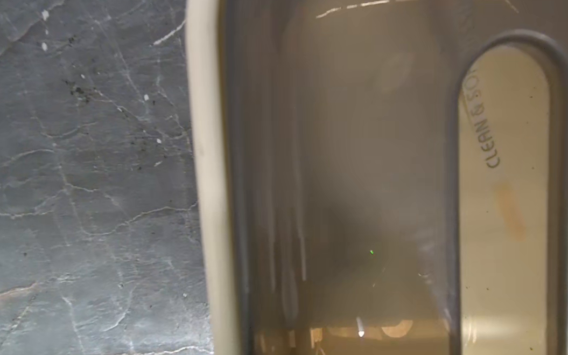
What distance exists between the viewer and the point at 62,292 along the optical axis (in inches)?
5.77

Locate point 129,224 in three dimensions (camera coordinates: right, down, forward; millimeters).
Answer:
(-56, 17, 142)

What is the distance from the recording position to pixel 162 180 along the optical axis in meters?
0.140

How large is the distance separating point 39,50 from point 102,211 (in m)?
0.056

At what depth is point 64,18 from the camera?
0.138 m

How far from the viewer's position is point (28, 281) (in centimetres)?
14.7

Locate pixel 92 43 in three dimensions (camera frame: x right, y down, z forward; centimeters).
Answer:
(-6.6, -4.4, 13.8)

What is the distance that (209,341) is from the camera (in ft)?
0.471

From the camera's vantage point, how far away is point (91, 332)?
0.482 ft

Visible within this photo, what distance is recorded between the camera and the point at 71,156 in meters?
0.142

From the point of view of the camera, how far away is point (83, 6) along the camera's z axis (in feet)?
0.450

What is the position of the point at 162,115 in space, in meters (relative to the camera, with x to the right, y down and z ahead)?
(-0.042, -0.021, 0.138)

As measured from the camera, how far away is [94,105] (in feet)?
0.459

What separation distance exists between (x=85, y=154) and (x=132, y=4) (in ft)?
0.172
